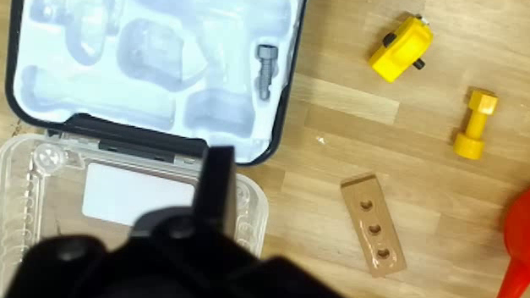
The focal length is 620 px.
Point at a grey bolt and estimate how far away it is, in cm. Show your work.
Pixel: (266, 68)
Endpoints: (265, 100), (267, 44)
Size in pixels = √((267 − 265)² + (100 − 44)²) = 56 px
True size ≈ 5.5 cm
Depth = focal length × true size / size in pixels = 620 × 5.5 / 56 = 60.9 cm
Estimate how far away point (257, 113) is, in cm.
61.8
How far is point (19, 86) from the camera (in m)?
0.634
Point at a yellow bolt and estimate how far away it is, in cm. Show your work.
Pixel: (474, 128)
Endpoints: (464, 157), (486, 90)
Size in pixels = √((486 − 464)² + (157 − 90)²) = 71 px
True size ≈ 7.1 cm
Depth = focal length × true size / size in pixels = 620 × 7.1 / 71 = 62.0 cm
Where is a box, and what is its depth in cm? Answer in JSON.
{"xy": [155, 48], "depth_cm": 61.2}
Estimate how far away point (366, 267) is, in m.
0.700
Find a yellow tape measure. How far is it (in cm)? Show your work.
Pixel: (402, 50)
Endpoints: (380, 75), (429, 27)
Size in pixels = √((429 − 380)² + (75 − 27)²) = 69 px
True size ≈ 6.5 cm
Depth = focal length × true size / size in pixels = 620 × 6.5 / 69 = 58.4 cm
